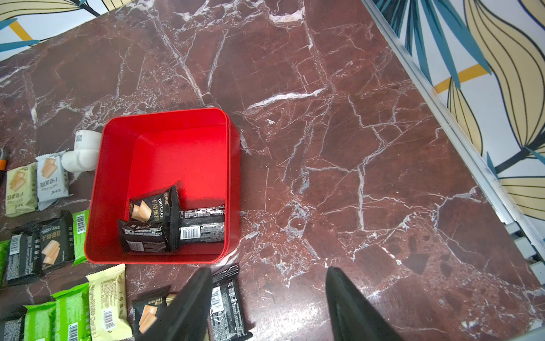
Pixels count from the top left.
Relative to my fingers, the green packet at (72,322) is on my left.
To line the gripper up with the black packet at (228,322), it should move 2.0 inches left and 7.2 inches down.
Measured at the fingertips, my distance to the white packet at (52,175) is 16.8 inches.
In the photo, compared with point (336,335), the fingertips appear higher.
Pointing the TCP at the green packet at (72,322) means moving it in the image down.
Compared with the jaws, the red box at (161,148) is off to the left.
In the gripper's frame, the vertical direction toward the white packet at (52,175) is down.
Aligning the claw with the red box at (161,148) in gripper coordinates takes 7.1 inches left and 1.1 inches down.
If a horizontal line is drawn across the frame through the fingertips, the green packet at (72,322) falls below it.
